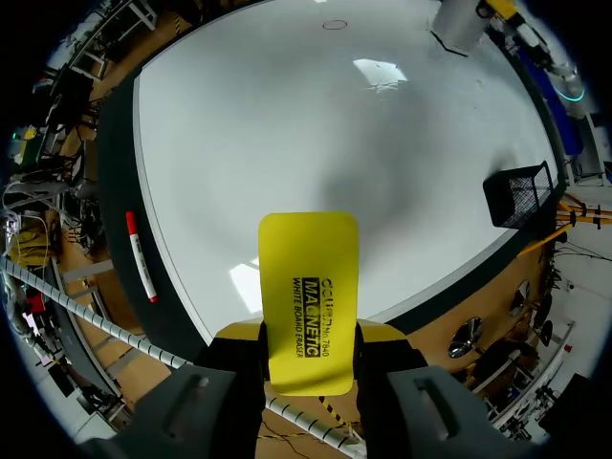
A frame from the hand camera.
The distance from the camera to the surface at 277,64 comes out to 19.5 centimetres.
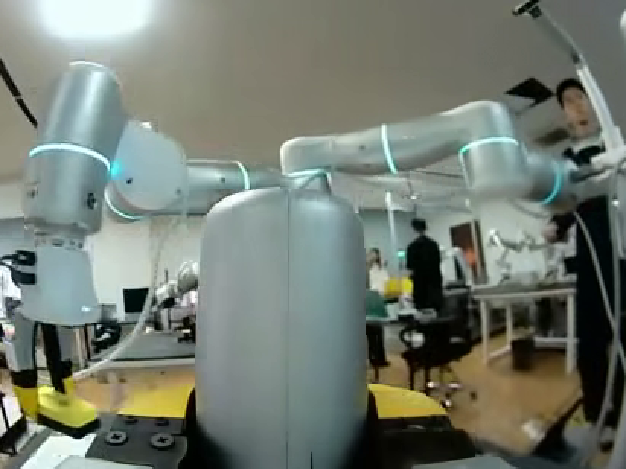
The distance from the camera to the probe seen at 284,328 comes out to 7.2 centimetres.
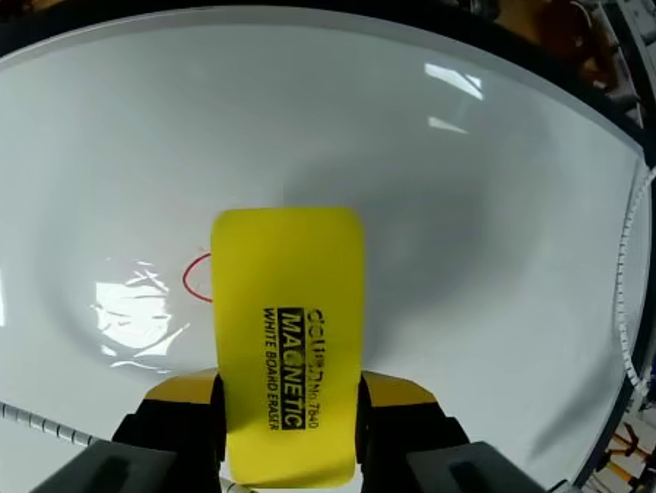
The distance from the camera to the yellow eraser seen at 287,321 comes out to 8.7 centimetres.
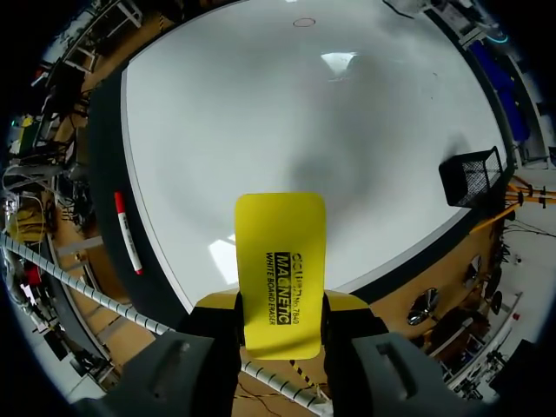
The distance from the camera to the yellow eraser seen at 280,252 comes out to 9.0 centimetres.
